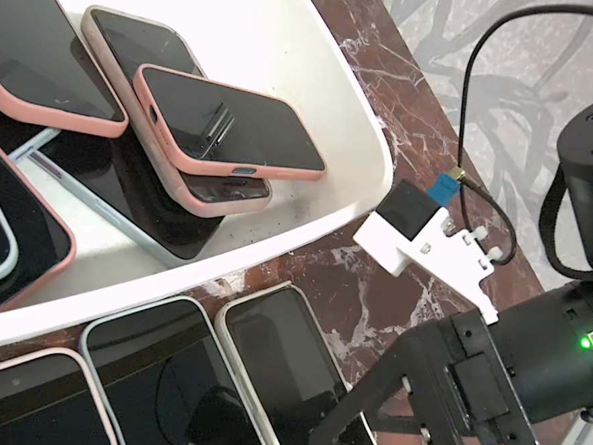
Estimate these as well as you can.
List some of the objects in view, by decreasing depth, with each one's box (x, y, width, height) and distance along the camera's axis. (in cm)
- smartphone: [82, 7, 189, 210]; 29.1 cm
- smartphone: [133, 65, 192, 116]; 28.9 cm
- smartphone: [30, 131, 192, 136]; 27.4 cm

